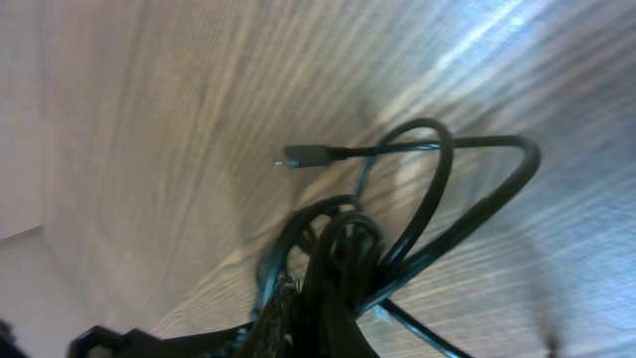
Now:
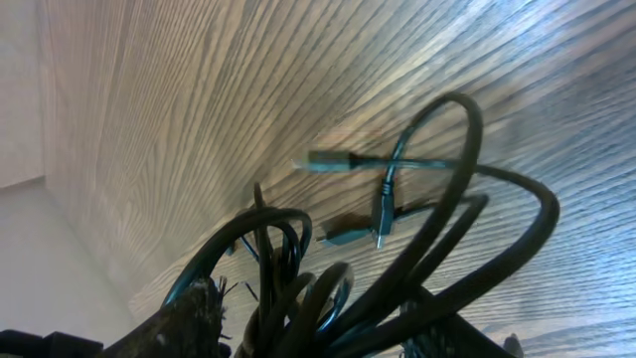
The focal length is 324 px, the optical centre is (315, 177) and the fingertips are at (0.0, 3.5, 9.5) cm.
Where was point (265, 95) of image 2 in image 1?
[258, 144]
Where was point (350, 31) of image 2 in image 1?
[333, 85]
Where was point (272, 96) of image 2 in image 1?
[265, 144]
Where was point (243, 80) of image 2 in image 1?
[238, 130]
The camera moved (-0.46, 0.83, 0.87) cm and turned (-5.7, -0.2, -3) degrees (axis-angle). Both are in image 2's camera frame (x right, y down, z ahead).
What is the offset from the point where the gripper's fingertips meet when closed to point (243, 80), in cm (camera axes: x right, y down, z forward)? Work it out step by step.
In image 1: (238, 130)
Lens distortion: small, but there's too little parallax to triangulate reliably
Depth by eye ≈ 24.5 cm
Right of the camera = (x - centre x) * depth / focal length = (243 - 315) * 24.5 / 324 = -5.4 cm
Down from the camera = (y - centre y) * depth / focal length = (80 - 177) * 24.5 / 324 = -7.3 cm
Offset = (right, down, depth) - fingertips = (-5.4, -7.3, 24.5) - (0.0, 3.5, 9.5) = (-5.4, -10.8, 15.0) cm
Between the fingers? no
